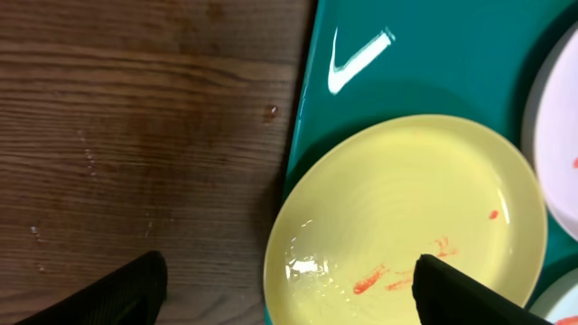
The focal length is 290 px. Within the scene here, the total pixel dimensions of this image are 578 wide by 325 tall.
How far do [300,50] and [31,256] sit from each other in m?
0.222

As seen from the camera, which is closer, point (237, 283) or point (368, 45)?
point (368, 45)

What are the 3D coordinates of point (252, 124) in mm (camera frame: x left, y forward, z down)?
(24, 187, -25)

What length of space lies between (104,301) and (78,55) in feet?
0.547

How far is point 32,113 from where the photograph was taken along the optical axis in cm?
17.6

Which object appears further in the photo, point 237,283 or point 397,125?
point 237,283

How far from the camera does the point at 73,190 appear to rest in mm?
186

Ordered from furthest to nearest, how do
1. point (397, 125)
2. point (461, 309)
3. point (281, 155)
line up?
point (281, 155)
point (397, 125)
point (461, 309)

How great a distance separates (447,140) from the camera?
18.1 cm

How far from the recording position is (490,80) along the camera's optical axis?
190 mm

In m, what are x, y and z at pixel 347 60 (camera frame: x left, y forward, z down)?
(-0.035, 0.181, -0.064)

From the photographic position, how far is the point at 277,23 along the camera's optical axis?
17.7 cm

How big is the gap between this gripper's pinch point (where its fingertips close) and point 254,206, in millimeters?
105

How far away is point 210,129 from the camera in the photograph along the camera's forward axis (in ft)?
0.610

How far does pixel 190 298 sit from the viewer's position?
206mm

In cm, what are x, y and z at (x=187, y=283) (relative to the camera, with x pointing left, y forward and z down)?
(7.2, 20.4, 8.4)

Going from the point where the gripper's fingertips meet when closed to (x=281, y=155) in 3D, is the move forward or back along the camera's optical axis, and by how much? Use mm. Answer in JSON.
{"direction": "forward", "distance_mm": 97}

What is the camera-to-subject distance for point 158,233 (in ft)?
0.642

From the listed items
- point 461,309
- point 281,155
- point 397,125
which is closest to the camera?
point 461,309

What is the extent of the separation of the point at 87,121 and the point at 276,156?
11.9 cm

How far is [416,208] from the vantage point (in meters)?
0.197

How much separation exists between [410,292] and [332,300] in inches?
2.22

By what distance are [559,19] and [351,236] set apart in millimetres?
193

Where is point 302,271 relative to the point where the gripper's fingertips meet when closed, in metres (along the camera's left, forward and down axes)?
(-0.009, 0.100, 0.038)

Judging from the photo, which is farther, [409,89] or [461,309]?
[409,89]

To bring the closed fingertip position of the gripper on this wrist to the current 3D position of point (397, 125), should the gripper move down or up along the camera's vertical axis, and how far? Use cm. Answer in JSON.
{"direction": "up", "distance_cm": 5.6}

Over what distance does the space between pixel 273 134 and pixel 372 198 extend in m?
0.077
